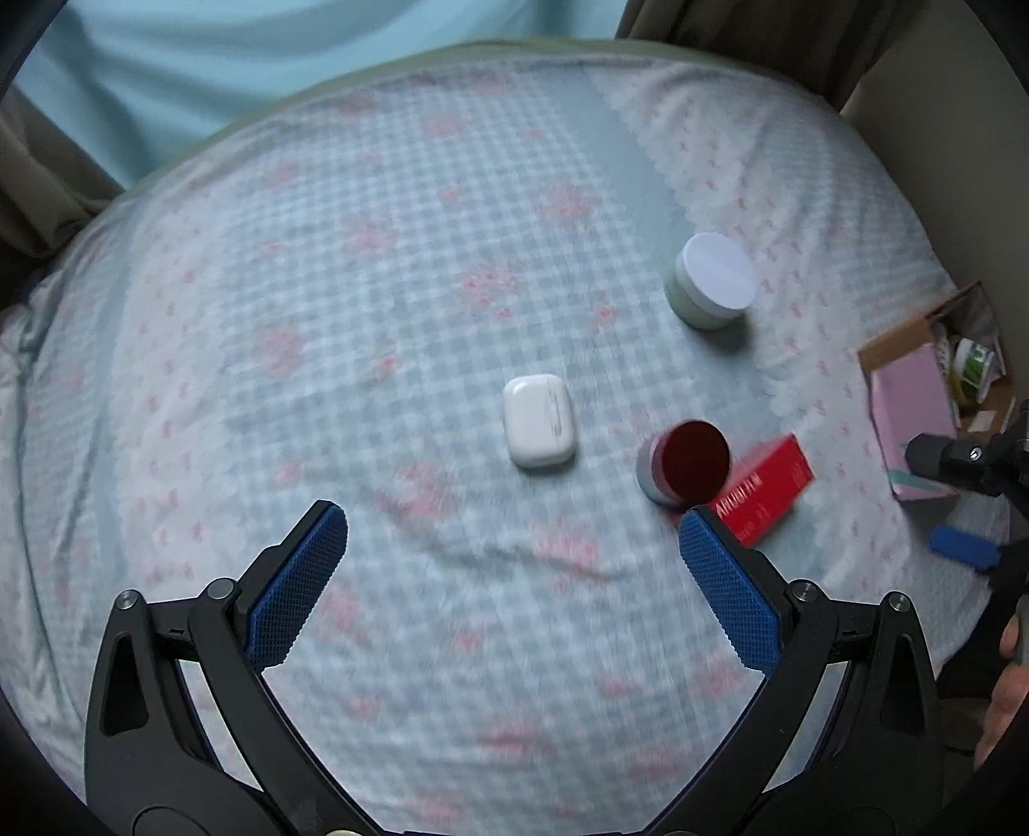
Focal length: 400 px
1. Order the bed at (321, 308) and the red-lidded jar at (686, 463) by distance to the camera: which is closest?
The red-lidded jar
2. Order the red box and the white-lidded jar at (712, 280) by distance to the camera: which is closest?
The red box
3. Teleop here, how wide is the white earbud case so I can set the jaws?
45 mm
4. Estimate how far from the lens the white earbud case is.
248 mm
